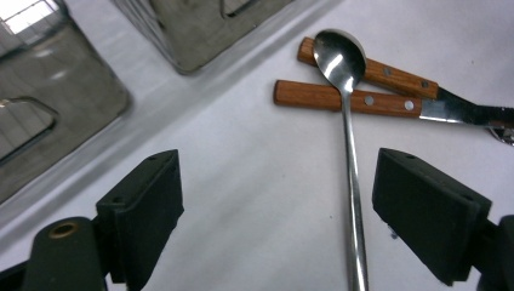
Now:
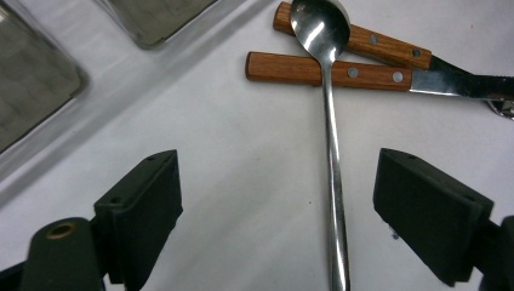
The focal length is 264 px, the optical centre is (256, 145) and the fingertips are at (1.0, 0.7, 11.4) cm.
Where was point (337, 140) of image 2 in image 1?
[356, 161]
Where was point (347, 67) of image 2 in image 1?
[364, 95]
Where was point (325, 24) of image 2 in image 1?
[343, 57]
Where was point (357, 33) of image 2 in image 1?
[372, 66]
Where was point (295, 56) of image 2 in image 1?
[317, 84]
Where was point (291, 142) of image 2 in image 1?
[313, 161]
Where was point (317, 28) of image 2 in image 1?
[335, 60]
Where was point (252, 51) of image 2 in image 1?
[279, 79]
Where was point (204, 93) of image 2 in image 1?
[235, 115]
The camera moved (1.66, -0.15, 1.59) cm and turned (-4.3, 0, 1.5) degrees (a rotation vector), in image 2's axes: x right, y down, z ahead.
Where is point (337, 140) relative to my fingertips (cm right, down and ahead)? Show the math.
Same point in image 1: (356, 161)
Lens distortion: small
With the camera's turn undone = (356, 161) rotated by (4.3, 0, -1.5) degrees = (356, 139)
Disparity in x = 356 - 337 = 19 px
Pixels from centre = 356 - 256 = 100 px
Depth = (focal length · move right - pixels from centre · move ahead) / disparity = (264 · 1.66 - 100 · 1.59) / 19 = (438.24 - 159) / 19 = 279.24 / 19 = 14.7 cm
Right of the camera = (x - centre x) · depth / focal length = (337 - 256) · 14.7 / 264 = 4.5 cm
Down from the camera = (y - centre y) · depth / focal length = (140 - 145) · 14.7 / 264 = -0.3 cm
Offset = (right, down, depth) - fingertips = (4.5, -0.3, 14.7) - (1.0, 0.7, 11.4) = (3.5, -1.0, 3.3) cm
Between the fingers? no
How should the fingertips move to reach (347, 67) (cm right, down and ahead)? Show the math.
Same point in image 1: (364, 95)
Lens distortion: small
With the camera's turn undone = (364, 95) rotated by (4.3, 0, -1.5) degrees = (364, 71)
Disparity in x = 364 - 347 = 17 px
Pixels from centre = 364 - 256 = 108 px
Depth = (focal length · move right - pixels from centre · move ahead) / disparity = (264 · 1.66 - 108 · 1.59) / 17 = (438.24 - 171.72) / 17 = 266.52 / 17 = 15.7 cm
Right of the camera = (x - centre x) · depth / focal length = (347 - 256) · 15.7 / 264 = 5.4 cm
Down from the camera = (y - centre y) · depth / focal length = (67 - 145) · 15.7 / 264 = -4.6 cm
Offset = (right, down, depth) - fingertips = (5.4, -4.6, 15.7) - (1.0, 0.7, 11.4) = (4.4, -5.3, 4.3) cm
Between the fingers? no
